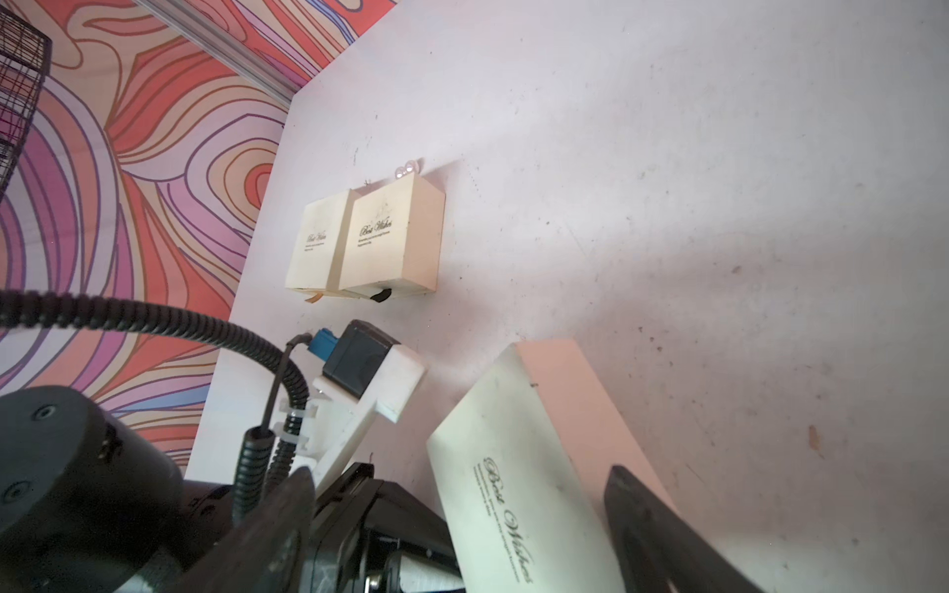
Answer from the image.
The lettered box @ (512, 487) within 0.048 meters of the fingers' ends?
Yes.
